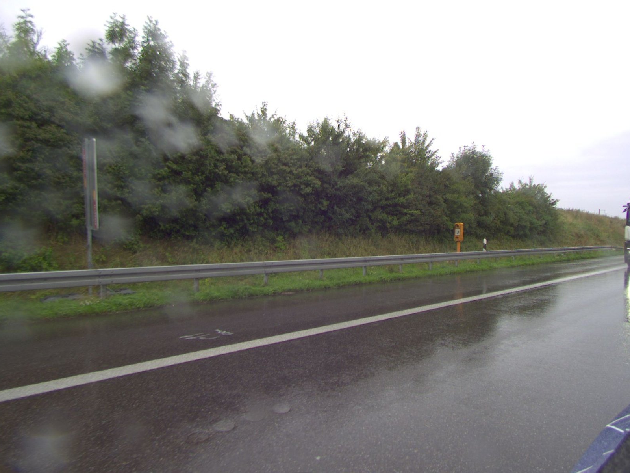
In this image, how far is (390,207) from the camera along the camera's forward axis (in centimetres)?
2103

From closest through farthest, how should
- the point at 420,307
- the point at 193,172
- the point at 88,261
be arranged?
the point at 88,261 < the point at 193,172 < the point at 420,307

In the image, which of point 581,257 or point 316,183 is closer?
point 316,183

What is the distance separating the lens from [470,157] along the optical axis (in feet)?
90.1

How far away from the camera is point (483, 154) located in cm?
2733

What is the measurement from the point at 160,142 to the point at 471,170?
69.5 ft

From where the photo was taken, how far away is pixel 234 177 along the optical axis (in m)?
13.8

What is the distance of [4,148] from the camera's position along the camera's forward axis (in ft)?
36.4

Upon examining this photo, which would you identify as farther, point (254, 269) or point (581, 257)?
point (581, 257)

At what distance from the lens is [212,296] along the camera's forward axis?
8.93 meters

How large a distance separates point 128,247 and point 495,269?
51.2 ft

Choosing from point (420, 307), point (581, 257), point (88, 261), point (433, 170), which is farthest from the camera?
point (581, 257)

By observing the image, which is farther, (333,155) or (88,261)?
(333,155)

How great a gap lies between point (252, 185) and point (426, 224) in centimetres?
1150

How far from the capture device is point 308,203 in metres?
16.5

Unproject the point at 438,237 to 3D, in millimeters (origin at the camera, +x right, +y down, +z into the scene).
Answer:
(7250, 74, 23133)

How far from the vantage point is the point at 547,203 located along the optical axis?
112ft

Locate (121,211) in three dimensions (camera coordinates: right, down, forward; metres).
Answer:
(-6.20, -0.79, 12.38)

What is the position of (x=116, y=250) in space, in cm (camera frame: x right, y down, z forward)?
(-606, 41, 1178)

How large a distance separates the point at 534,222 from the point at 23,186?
32.3 m

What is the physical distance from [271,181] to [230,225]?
224cm

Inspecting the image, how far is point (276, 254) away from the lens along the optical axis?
47.3 feet

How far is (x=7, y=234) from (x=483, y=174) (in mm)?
25594
